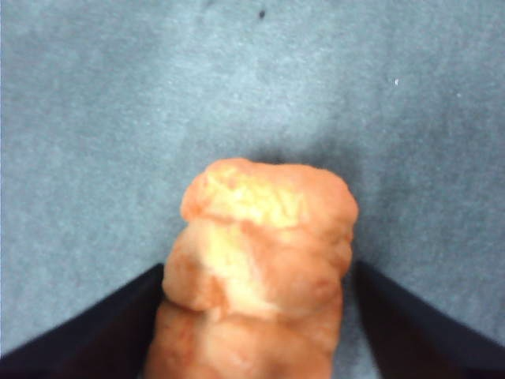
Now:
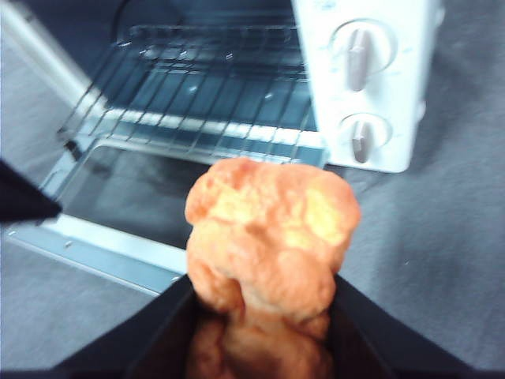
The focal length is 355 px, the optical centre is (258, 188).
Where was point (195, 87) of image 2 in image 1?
out of view
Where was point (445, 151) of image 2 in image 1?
out of view
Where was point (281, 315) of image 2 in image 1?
moved
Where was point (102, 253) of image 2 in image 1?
out of view
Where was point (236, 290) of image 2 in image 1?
moved
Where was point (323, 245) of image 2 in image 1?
moved
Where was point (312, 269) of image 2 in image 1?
moved
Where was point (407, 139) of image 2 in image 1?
out of view
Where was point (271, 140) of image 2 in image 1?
out of view
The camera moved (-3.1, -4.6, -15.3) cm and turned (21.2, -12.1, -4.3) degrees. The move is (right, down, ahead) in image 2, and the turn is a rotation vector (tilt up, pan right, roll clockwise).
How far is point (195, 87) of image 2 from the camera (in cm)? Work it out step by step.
Match in image 1: out of view, so can't triangulate
Depth ≈ 43.2 cm
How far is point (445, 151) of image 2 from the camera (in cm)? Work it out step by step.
Match in image 1: out of view, so can't triangulate
Depth ≈ 32.8 cm
